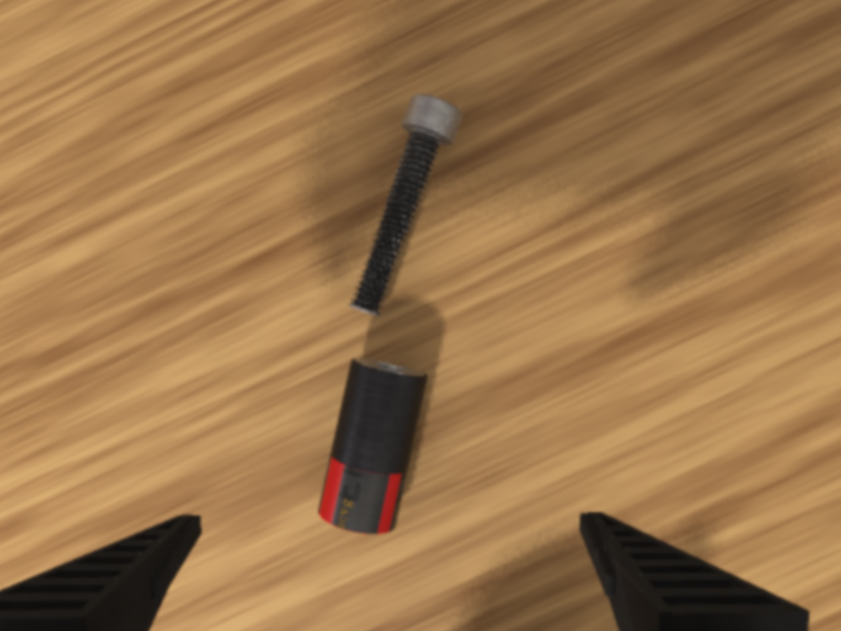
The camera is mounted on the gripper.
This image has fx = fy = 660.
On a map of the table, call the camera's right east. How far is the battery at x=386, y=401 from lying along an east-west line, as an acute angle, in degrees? 78°
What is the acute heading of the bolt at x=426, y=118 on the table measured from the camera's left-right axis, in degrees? 70°
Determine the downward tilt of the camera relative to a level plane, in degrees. 85°
